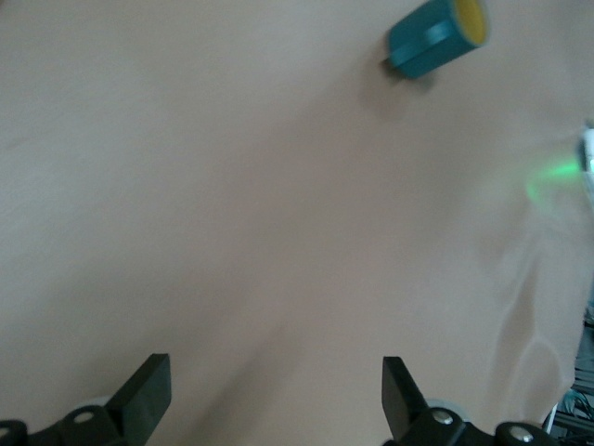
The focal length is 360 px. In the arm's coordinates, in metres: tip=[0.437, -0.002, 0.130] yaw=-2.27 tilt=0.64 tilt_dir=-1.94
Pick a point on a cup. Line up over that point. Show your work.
Cup: pixel (429, 41)
Spot straight below the gripper: (182, 324)
Error right in the picture: about 0.260 m
Error up in the picture: about 0.300 m
Picture right, in the arm's axes = (cos(yaw), sin(yaw)) = (cos(-2.27), sin(-2.27)) = (-0.644, -0.765)
Picture up, in the arm's axes = (-sin(yaw), cos(yaw)) = (0.765, -0.644)
Move = error right * picture right + error up * picture up = 0.260 * (-0.644, -0.765) + 0.300 * (0.765, -0.644) = (0.062, -0.392) m
Goal = tip + move = (0.437, -0.002) + (0.062, -0.392) = (0.499, -0.394) m
Length of the move = sqrt(0.062^2 + (-0.392)^2) = 0.397 m
Lined up to begin with (within 0.02 m)? 0.397 >= 0.02, so no
